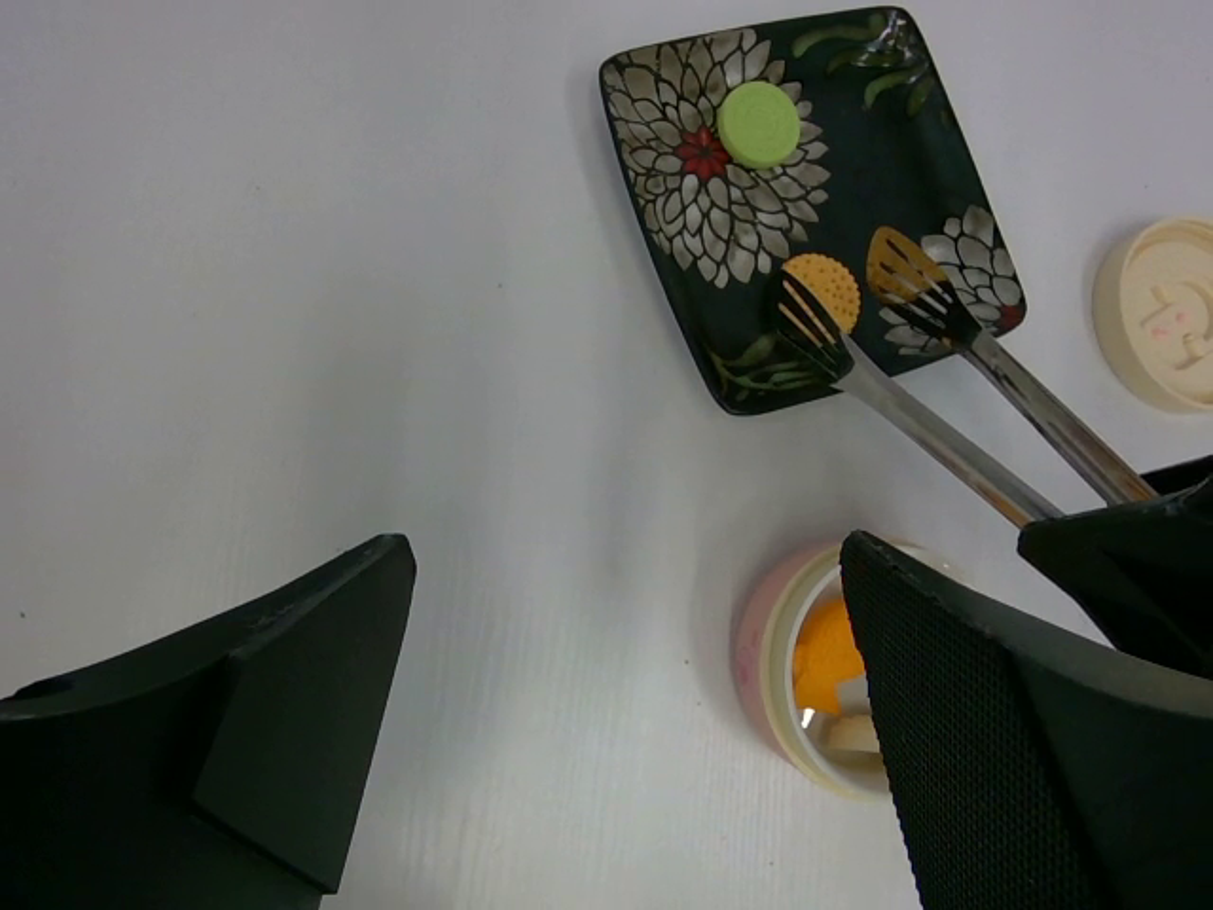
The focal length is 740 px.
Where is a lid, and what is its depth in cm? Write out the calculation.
Location: (1157, 279)
Edges: (1153, 226), (1153, 404)
Span in the image = 404 − 226 = 178 px
Actual span ≈ 10.6 cm
Distance from the camera = focal length × actual span / span in the image = 740 × 10.6 / 178 = 44.1 cm
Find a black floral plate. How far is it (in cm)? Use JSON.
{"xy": [882, 156], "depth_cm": 40.1}
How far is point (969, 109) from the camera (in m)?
0.430
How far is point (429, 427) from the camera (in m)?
0.341
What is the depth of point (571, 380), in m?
0.358
